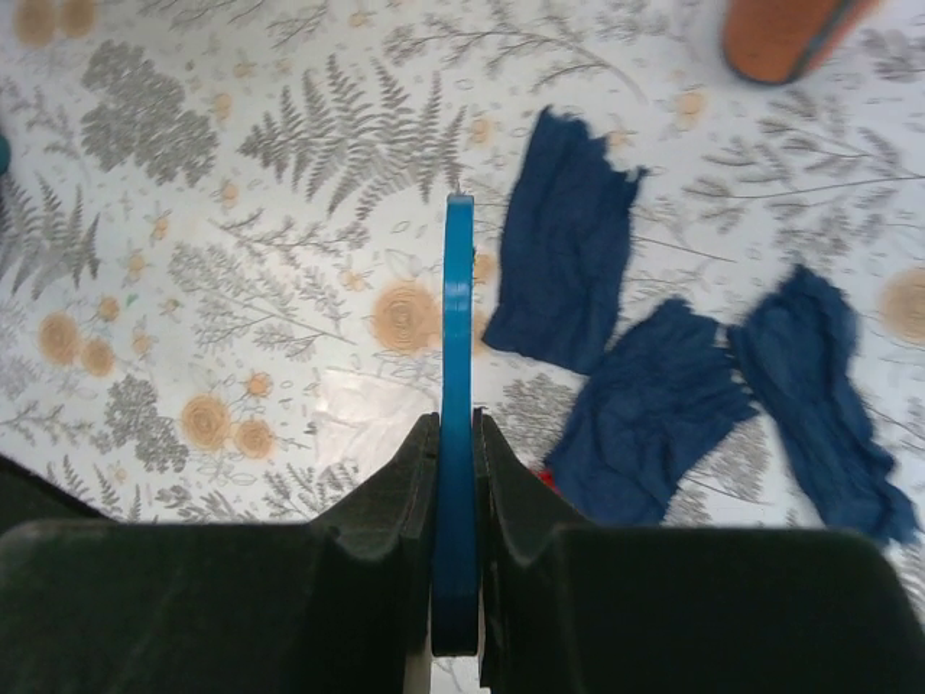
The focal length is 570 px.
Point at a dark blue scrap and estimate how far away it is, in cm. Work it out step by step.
Location: (795, 343)
Edges: (777, 293), (880, 543)
Size in pixels = √((880 - 777)² + (543 - 293)²) = 270 px
Physical size ≈ 13.2 cm
Depth = focal length · physical size / size in pixels = 570 · 13.2 / 270 = 27.9 cm
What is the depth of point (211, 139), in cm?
38.5
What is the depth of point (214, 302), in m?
0.396
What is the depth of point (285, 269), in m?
0.378
